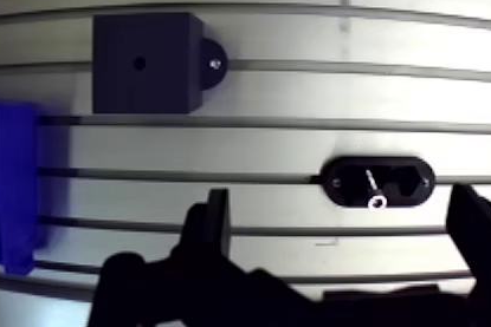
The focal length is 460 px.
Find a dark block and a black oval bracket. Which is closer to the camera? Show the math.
Dark block: pixel (172, 86), depth ≈ 32.1 cm
Black oval bracket: pixel (408, 175), depth ≈ 37.7 cm
Compare the depths: 32.1 < 37.7
Answer: dark block
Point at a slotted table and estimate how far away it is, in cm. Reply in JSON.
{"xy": [471, 50], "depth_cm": 38.1}
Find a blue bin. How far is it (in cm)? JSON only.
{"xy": [5, 222], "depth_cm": 34.1}
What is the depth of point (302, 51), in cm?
38.4
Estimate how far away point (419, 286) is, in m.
0.423
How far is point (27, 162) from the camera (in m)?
0.383
